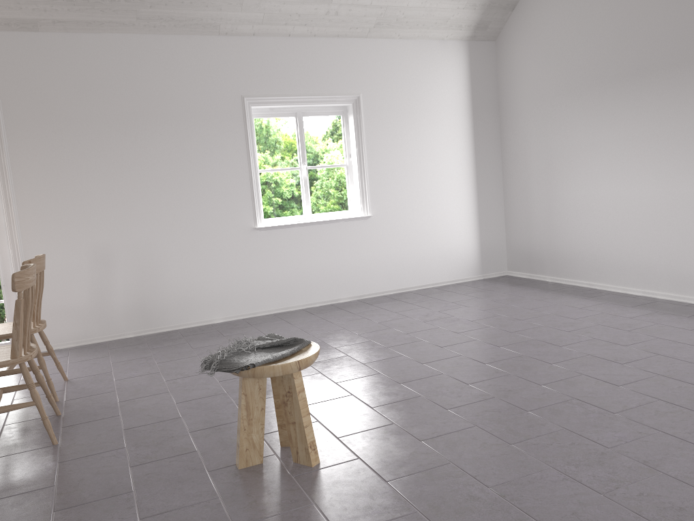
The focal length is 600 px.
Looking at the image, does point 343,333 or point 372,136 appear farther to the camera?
point 372,136

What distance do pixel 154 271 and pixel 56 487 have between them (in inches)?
120

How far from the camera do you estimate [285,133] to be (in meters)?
6.07

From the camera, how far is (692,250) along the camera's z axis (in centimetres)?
486

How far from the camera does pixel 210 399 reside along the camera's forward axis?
3560mm

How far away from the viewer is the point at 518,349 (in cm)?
402

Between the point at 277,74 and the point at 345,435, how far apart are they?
3968 mm

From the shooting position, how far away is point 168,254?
551 cm

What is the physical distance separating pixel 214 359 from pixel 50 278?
128 inches

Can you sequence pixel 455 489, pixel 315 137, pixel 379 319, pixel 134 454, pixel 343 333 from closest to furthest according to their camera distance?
1. pixel 455 489
2. pixel 134 454
3. pixel 343 333
4. pixel 379 319
5. pixel 315 137

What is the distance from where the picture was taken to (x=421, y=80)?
21.0ft

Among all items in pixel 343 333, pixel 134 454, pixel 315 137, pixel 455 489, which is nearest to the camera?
pixel 455 489

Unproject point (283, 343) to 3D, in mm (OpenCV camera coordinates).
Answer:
(-289, 377, 2744)

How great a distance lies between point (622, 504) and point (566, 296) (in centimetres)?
368

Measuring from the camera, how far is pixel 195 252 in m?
5.60

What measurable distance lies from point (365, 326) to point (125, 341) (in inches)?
82.8

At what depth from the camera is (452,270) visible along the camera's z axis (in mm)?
6746

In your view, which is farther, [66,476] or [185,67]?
[185,67]

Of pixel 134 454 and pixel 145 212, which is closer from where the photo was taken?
pixel 134 454

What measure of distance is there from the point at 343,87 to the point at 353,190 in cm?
105

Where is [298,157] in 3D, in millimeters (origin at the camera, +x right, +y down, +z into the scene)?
(-488, -1045, 6135)

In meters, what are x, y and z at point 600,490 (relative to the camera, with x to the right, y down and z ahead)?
(0.92, 0.83, 2.19)

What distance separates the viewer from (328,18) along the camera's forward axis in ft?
18.9
